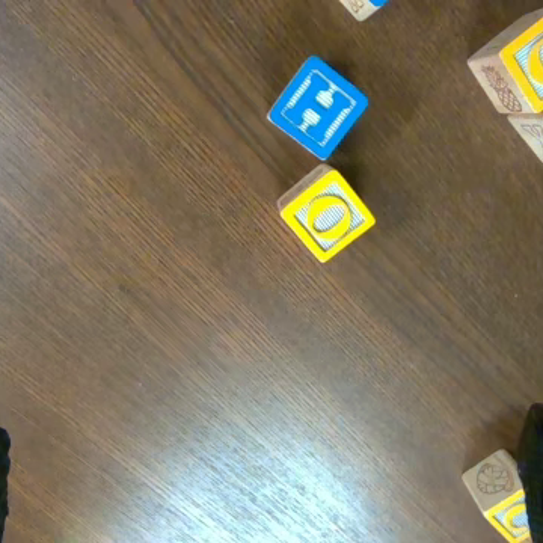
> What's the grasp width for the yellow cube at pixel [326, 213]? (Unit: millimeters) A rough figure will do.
31 mm
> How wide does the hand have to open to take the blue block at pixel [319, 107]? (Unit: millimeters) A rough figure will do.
30 mm
